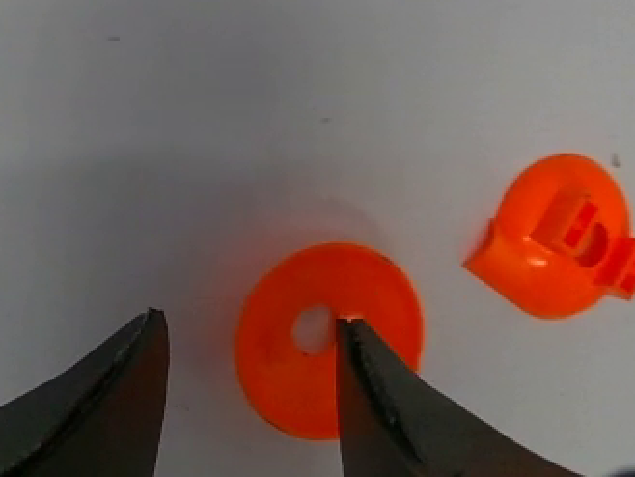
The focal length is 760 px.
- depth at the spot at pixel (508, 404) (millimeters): 222
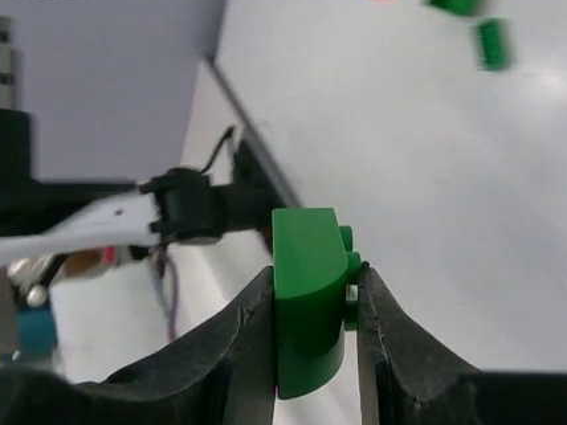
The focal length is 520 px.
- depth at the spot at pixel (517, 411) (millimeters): 31
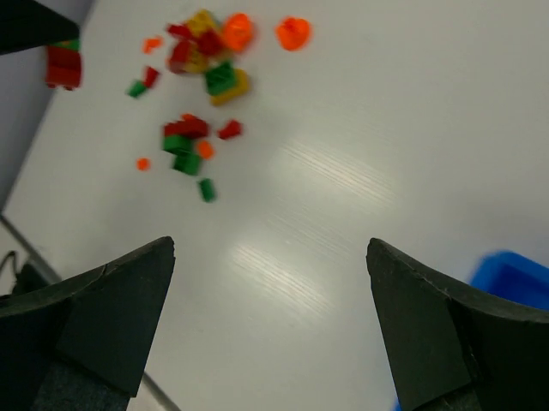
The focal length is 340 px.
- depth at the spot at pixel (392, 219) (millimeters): 376
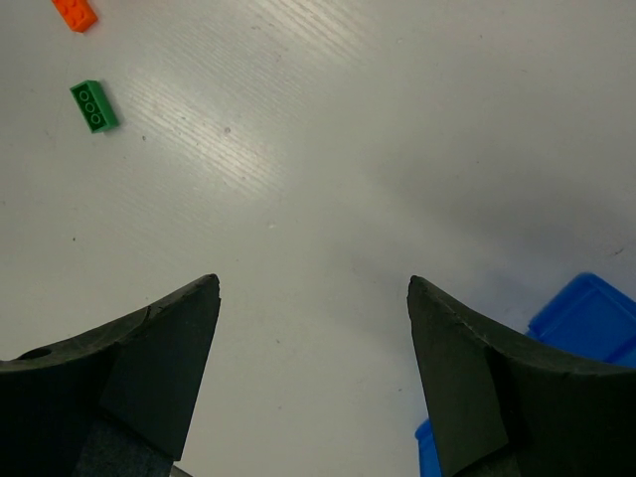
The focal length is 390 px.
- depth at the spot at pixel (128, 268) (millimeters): 315
